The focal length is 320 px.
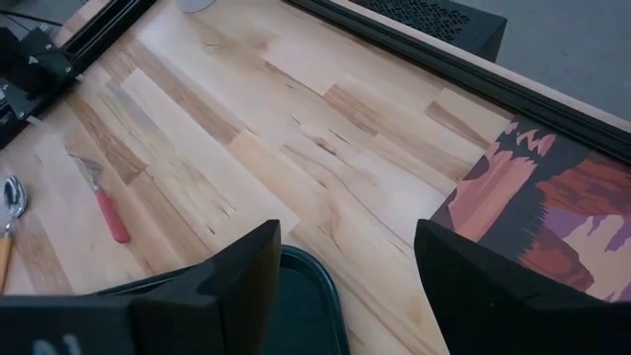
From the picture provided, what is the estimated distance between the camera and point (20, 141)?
0.56m

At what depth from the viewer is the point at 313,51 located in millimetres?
446

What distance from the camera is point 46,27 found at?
0.66 meters

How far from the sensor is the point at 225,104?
45.6cm

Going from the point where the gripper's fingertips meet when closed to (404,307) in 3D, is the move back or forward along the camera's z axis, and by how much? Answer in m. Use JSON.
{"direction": "forward", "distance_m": 0.187}

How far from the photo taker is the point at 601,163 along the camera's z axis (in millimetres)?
289

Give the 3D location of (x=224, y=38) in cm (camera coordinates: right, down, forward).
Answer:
(-15.2, -22.6, 51.1)

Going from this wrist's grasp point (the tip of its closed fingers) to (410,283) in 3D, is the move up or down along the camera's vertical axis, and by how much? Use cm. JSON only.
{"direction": "down", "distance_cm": 7.8}

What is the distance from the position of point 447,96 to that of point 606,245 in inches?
7.96

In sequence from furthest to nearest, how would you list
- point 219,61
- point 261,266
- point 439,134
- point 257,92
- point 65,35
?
point 65,35, point 219,61, point 257,92, point 439,134, point 261,266

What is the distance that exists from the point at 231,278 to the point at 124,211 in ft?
1.45

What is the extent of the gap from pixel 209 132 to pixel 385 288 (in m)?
0.30

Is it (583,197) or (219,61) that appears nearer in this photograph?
(583,197)

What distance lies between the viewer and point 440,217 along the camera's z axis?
310 mm

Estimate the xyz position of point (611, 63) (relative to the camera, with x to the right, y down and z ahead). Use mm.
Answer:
(1106, -444, 1210)

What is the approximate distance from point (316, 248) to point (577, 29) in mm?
1578

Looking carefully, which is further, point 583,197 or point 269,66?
point 269,66

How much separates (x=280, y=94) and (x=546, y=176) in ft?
1.04

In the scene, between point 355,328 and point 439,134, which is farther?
point 439,134

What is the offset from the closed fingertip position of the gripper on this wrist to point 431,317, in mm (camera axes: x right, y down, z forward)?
(90, 104, 178)

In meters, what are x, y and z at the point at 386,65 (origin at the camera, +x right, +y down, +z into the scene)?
(0.084, -0.144, 0.402)

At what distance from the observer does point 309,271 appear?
0.33 meters

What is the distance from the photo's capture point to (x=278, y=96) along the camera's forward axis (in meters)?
0.43

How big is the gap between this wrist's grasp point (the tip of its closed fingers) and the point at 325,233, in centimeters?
23.8

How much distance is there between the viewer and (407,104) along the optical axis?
14.73 inches

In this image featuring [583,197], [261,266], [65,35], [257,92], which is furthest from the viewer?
[65,35]

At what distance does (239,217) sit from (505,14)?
5.194 feet
